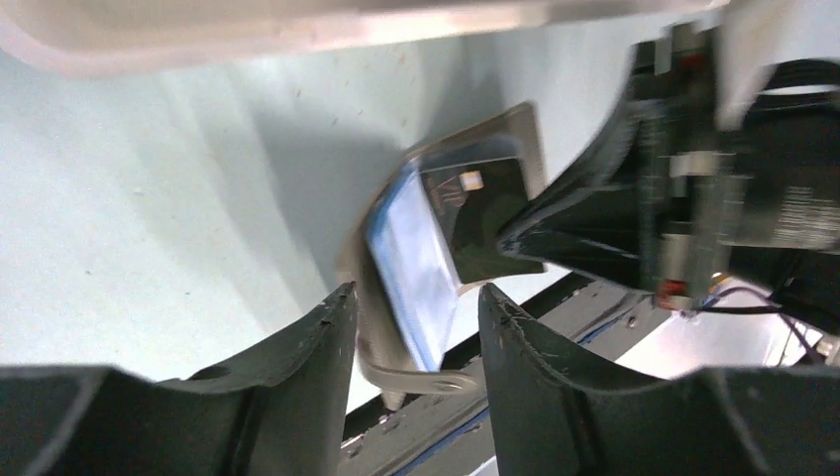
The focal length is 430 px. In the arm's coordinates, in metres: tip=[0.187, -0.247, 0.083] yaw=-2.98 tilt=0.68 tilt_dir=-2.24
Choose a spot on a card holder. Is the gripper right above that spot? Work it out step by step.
Card holder: pixel (411, 248)
Spot straight below the gripper: (336, 219)
Error right in the image ≈ 0.035 m
Error up in the image ≈ -0.019 m
Image right, in the arm's axes = (cos(yaw), sin(yaw)) = (cos(-2.98), sin(-2.98)) = (-0.987, -0.161)
Image up, in the arm's axes = (-sin(yaw), cos(yaw)) = (0.161, -0.987)
Move = error right × image right + error up × image up = 0.035 × (-0.987, -0.161) + (-0.019) × (0.161, -0.987) = (-0.038, 0.013) m
Goal = tip + move = (0.187, -0.247) + (-0.038, 0.013) = (0.149, -0.234) m
Distance to move = √((-0.038)² + 0.013²) = 0.040 m
Lined up (within 0.02 m)? 0.040 ≥ 0.02, so no
